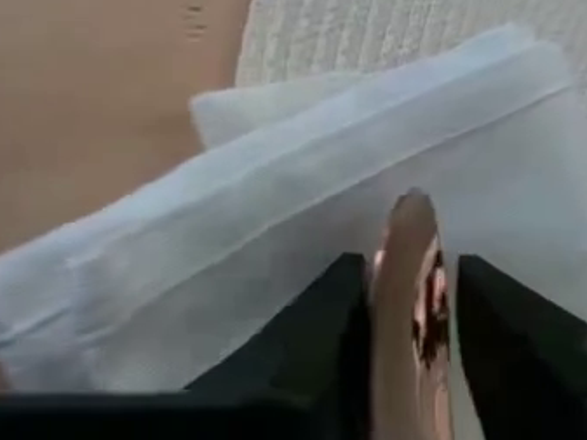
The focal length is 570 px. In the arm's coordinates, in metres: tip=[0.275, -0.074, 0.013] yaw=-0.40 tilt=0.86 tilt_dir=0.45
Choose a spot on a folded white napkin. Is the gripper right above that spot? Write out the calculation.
Folded white napkin: at (267, 253)
Going straight down, the gripper lands at: (360, 282)
Error right in the picture ≈ -0.024 m
Error up in the picture ≈ 0.004 m
Picture right, in the arm's axes = (cos(yaw), sin(yaw)) = (cos(-0.40), sin(-0.40)) = (0.921, -0.389)
Picture up, in the arm's axes = (-sin(yaw), cos(yaw)) = (0.389, 0.921)
Move = error right × picture right + error up × picture up = -0.024 × (0.921, -0.389) + 0.004 × (0.389, 0.921) = (-0.021, 0.013) m
Target = tip + move = (0.275, -0.074) + (-0.021, 0.013) = (0.254, -0.061) m
Distance to move = √((-0.021)² + 0.013²) = 0.025 m
Lined up (within 0.02 m)? 0.025 ≥ 0.02, so no
